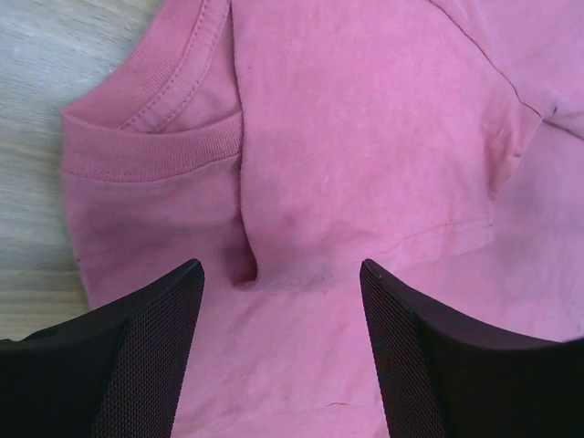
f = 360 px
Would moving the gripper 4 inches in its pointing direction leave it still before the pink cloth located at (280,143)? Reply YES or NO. NO
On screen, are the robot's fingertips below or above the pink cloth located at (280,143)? below
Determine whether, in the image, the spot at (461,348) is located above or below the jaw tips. below
